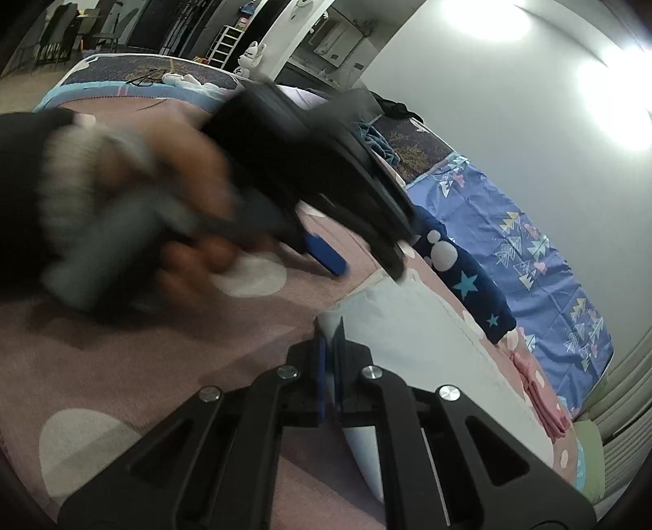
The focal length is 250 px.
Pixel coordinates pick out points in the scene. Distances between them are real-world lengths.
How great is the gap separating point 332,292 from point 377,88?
181.1cm

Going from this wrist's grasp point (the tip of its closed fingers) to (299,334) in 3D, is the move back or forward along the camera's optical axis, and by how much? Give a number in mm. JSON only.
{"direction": "forward", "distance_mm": 29}

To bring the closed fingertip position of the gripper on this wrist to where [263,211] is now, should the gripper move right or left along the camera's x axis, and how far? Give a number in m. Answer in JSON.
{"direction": "left", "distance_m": 0.030}

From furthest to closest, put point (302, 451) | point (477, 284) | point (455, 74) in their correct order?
point (455, 74), point (477, 284), point (302, 451)

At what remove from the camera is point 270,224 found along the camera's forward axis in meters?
0.11

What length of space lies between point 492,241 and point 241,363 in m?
1.14

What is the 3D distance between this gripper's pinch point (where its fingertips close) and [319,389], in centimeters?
5.1

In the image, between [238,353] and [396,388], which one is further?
[238,353]

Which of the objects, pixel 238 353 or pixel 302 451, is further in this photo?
pixel 238 353

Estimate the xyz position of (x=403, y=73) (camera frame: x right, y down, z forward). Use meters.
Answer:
(0.535, -1.287, 1.344)

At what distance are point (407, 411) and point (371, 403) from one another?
0.049 feet

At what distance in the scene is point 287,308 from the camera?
0.17 metres

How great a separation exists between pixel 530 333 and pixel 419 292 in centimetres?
95.2

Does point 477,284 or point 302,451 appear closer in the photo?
point 302,451

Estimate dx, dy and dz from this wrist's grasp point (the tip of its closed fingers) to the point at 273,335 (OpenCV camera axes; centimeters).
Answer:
(-3.4, 1.1, 1.8)

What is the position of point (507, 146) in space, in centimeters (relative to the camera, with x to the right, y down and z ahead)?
(100.4, -61.7, 101.4)

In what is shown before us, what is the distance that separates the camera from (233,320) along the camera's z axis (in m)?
0.14

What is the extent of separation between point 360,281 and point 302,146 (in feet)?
0.58

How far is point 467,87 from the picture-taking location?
43.37 inches

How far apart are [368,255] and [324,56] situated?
399.1cm

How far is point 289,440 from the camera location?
0.328ft

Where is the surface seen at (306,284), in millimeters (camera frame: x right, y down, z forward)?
(-16, 21, 199)

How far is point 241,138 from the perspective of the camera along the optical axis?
0.292ft

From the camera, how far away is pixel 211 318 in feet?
0.43

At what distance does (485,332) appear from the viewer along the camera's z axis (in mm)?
395

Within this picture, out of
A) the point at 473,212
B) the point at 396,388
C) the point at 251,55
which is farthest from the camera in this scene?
the point at 251,55

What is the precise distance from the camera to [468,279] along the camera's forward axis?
1.433 ft
